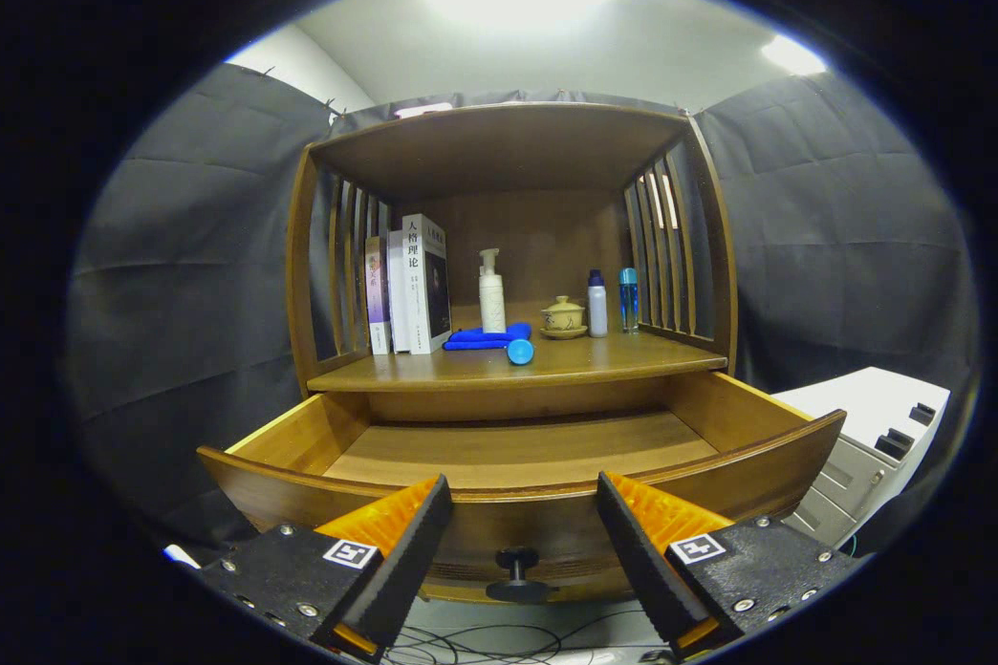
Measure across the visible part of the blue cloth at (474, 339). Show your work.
Physical span ≈ 15.4 cm
Endpoints: (443, 344), (530, 332)
Span in the image = sqrt((530 - 443)^2 + (344 - 332)^2) = 88 px
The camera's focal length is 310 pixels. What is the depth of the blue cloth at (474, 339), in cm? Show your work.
Depth = focal length * physical span / span in the image = 310 * 15.4 / 88 = 54.2 cm
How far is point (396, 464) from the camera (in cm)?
33.7
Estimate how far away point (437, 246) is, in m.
0.556
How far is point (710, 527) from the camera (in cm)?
7.2
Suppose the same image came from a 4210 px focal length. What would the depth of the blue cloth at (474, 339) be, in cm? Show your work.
Depth = focal length * physical span / span in the image = 4210 * 15.4 / 88 = 736.8 cm
